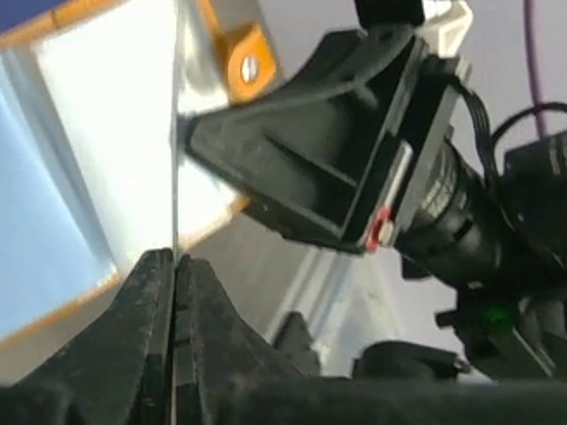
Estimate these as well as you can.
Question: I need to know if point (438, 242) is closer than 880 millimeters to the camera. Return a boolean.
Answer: true

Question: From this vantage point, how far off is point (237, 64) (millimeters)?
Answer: about 283 millimeters

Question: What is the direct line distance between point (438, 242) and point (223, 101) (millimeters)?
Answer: about 141 millimeters

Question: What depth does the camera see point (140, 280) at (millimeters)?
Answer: about 119 millimeters

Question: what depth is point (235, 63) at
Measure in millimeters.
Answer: about 282 millimeters

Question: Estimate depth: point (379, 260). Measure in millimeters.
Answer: about 878 millimeters

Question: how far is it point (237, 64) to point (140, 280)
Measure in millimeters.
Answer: about 178 millimeters

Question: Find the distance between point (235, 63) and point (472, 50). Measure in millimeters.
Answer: about 471 millimeters

